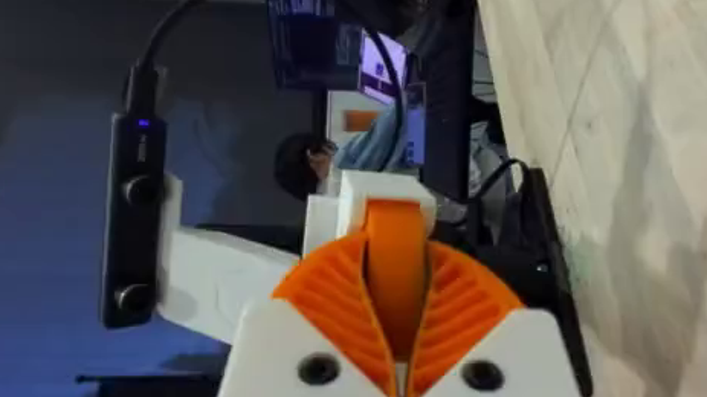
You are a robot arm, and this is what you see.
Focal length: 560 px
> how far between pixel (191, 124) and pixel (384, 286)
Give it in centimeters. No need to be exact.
around 215 centimeters
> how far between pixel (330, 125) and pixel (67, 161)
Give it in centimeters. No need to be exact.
around 97 centimeters
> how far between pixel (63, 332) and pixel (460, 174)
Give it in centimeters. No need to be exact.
around 174 centimeters
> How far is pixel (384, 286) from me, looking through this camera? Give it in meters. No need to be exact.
around 0.18 meters
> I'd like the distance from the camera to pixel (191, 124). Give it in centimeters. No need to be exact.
around 220 centimeters
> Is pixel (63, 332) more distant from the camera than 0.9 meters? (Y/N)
Y
